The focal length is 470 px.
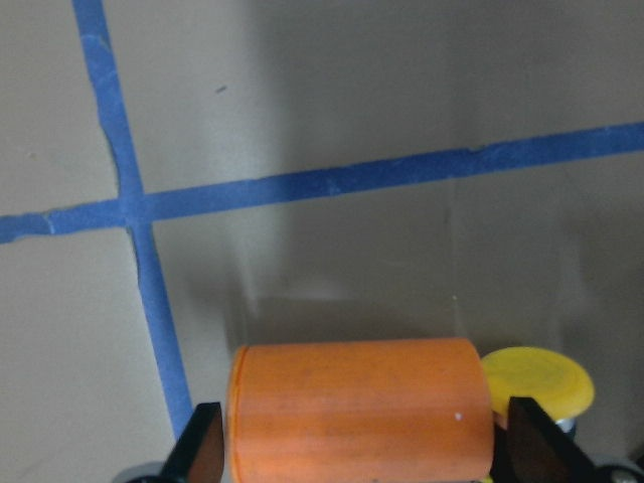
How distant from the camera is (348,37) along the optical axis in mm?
155

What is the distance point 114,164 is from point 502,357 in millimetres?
155

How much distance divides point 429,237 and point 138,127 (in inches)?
4.30

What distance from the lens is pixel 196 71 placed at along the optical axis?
0.157 m

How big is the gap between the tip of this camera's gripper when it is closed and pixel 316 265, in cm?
5.3

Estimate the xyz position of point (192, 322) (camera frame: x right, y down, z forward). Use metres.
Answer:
(-0.050, 0.030, 0.176)

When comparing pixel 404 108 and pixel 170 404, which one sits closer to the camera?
pixel 404 108

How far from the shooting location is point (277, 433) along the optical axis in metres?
0.139

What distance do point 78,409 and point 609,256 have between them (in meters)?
0.211

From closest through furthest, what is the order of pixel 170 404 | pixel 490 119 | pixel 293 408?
1. pixel 293 408
2. pixel 490 119
3. pixel 170 404

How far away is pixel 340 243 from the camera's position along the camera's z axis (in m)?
0.170

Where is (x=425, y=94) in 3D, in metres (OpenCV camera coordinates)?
(0.034, -0.051, 0.159)

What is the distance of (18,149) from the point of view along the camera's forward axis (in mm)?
162

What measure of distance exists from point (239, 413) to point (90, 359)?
75 millimetres

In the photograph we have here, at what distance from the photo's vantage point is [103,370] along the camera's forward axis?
18.0cm

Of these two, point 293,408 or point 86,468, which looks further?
point 86,468

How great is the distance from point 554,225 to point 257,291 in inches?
4.39

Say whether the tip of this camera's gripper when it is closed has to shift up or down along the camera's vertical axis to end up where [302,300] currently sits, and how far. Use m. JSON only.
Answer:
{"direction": "up", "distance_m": 0.036}

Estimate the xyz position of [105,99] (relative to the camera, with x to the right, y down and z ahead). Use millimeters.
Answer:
(-75, -49, 158)

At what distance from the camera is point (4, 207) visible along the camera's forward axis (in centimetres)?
16.6

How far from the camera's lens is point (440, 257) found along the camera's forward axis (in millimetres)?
171

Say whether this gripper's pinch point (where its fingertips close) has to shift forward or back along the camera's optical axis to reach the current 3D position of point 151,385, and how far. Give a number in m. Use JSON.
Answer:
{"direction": "forward", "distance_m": 0.021}

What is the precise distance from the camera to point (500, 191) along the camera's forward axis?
0.166 metres

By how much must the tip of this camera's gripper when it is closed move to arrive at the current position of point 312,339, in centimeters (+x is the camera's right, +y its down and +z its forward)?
(-1.7, -2.1, 1.8)

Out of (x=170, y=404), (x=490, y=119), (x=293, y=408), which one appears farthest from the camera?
(x=170, y=404)

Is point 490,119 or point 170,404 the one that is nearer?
point 490,119

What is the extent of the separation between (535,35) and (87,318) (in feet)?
0.617
